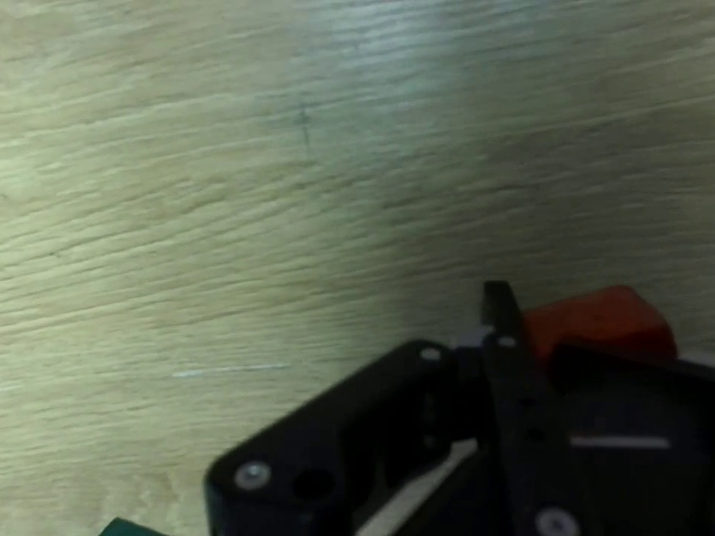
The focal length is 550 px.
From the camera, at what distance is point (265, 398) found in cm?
19.5

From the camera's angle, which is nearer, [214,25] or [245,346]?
[214,25]

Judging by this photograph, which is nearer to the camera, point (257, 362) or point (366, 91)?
point (366, 91)

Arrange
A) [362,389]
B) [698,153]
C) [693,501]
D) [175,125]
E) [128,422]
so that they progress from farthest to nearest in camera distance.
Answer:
[128,422]
[175,125]
[698,153]
[362,389]
[693,501]

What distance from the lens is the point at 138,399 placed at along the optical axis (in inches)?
7.98

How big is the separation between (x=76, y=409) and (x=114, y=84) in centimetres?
11.5

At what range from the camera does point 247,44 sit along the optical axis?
0.170 meters

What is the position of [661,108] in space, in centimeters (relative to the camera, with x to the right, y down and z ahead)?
(9.0, -4.7, 15.4)

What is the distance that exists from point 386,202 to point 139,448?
0.420 ft

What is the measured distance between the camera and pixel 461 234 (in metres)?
0.172

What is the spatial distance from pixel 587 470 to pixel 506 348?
0.039m

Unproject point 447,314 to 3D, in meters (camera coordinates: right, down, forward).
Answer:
(0.030, 0.015, 0.178)

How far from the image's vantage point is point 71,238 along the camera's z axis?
0.193 metres

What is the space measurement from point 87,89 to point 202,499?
0.148m

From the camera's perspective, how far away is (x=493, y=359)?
0.116 metres

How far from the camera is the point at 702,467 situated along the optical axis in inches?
3.02

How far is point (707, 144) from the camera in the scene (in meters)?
0.154

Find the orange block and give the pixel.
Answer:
(602, 318)
